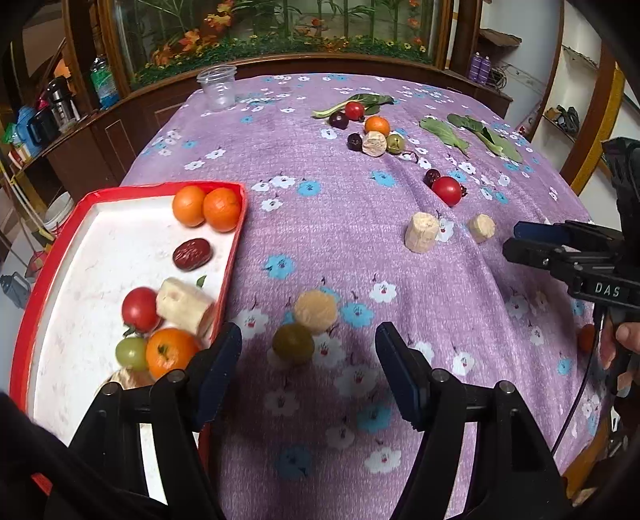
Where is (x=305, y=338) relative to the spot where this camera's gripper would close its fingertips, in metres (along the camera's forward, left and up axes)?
(0.009, 0.001, -0.010)

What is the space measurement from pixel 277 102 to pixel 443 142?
30.3 cm

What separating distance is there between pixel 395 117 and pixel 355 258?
1.044 ft

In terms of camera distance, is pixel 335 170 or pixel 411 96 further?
pixel 411 96

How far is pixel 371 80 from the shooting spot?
50.8cm

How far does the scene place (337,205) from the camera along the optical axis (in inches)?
8.90

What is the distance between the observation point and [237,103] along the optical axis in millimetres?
405

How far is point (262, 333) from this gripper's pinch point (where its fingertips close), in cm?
4.2

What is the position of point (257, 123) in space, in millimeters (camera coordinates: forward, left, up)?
(336, 78, 216)

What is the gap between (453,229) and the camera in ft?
0.65

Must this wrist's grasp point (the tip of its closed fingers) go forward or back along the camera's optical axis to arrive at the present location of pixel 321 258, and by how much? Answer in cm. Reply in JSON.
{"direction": "forward", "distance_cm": 6.2}

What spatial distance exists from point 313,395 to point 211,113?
487 millimetres

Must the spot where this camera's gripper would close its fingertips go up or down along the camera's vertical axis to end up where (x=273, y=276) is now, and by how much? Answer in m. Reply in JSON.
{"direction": "up", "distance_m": 0.024}

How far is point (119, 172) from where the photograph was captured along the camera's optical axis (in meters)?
1.04

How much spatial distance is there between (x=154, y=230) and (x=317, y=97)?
0.40 m

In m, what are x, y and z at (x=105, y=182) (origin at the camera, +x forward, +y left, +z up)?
(1.016, 1.182, 0.466)

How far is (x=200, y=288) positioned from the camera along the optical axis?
168 mm

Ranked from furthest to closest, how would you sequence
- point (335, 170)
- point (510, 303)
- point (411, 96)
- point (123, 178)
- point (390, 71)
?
1. point (123, 178)
2. point (390, 71)
3. point (411, 96)
4. point (335, 170)
5. point (510, 303)

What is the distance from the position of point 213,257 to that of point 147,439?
0.15m

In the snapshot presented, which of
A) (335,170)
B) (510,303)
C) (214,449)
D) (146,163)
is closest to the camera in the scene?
(214,449)

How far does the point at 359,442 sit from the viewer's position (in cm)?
11.5

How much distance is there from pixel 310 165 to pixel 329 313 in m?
0.18

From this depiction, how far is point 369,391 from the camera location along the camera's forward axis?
13.4 cm

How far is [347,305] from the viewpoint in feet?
0.56

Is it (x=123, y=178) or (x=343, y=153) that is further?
(x=123, y=178)

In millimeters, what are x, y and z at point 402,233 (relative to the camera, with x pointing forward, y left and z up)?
(207, -84, 25)

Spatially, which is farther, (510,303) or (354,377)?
(510,303)
